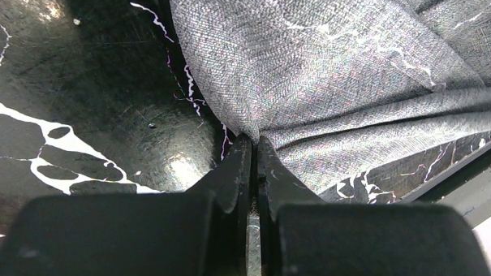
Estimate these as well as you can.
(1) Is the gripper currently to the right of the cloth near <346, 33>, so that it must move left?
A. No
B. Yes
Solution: A
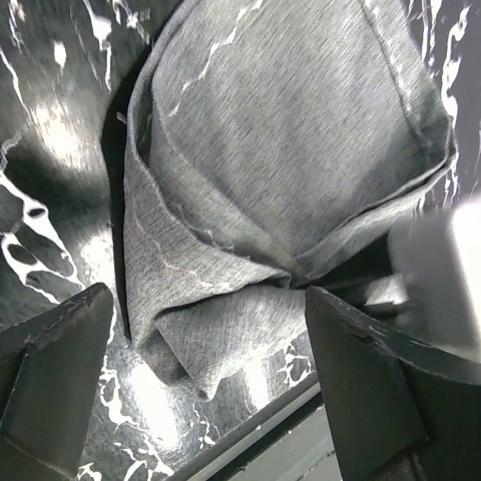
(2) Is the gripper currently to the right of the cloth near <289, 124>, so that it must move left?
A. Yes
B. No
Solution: B
